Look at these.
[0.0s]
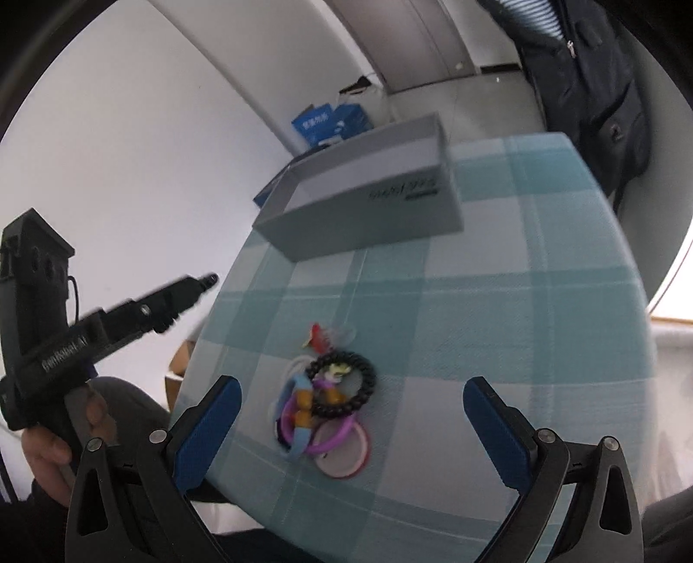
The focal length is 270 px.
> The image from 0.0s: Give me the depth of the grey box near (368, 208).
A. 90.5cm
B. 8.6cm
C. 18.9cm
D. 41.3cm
C.
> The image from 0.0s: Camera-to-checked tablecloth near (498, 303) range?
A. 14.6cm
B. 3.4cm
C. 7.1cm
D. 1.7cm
A.
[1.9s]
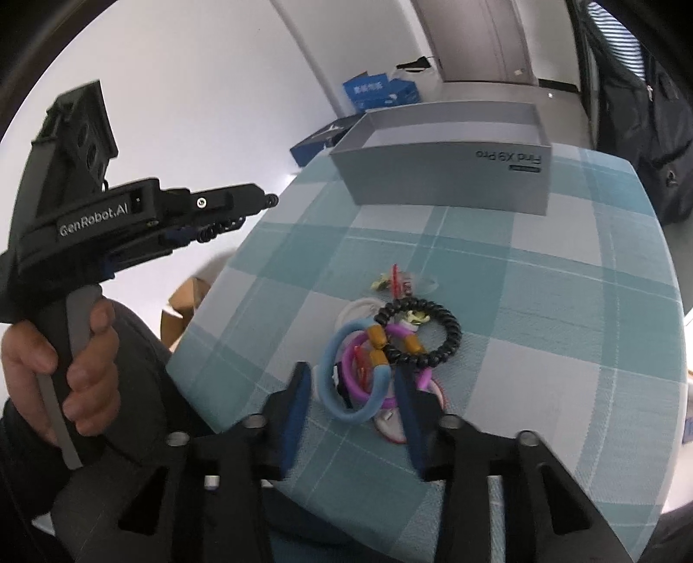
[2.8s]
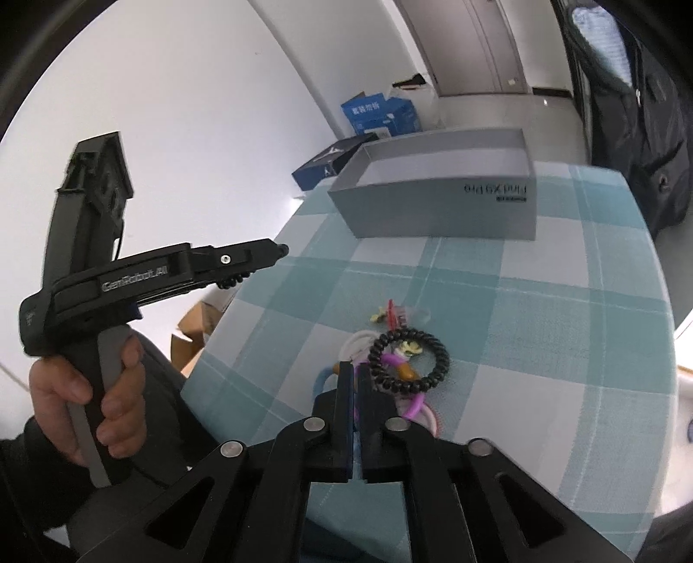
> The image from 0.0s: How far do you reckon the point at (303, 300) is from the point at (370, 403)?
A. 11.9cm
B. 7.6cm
A.
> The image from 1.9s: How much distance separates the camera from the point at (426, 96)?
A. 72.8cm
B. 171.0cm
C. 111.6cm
C.
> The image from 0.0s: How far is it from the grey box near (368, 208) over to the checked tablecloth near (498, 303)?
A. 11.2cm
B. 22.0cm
A.
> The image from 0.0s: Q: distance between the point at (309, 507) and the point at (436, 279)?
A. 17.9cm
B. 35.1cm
A.
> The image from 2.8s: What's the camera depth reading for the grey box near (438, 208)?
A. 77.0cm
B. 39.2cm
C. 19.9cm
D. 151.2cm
C.
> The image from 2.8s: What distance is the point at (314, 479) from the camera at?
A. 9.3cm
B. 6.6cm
B.
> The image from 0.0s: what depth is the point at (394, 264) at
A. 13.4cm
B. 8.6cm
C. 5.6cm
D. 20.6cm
D.
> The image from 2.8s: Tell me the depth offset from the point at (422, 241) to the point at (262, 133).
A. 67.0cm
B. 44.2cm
A.
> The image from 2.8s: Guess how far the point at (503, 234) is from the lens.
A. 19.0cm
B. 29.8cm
A.
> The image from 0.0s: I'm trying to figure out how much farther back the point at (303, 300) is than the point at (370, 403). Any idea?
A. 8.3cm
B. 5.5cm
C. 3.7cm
A.
